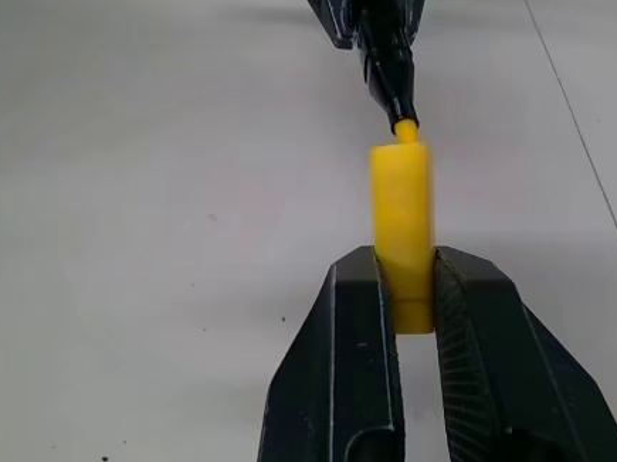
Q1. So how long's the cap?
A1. about 3.7 cm

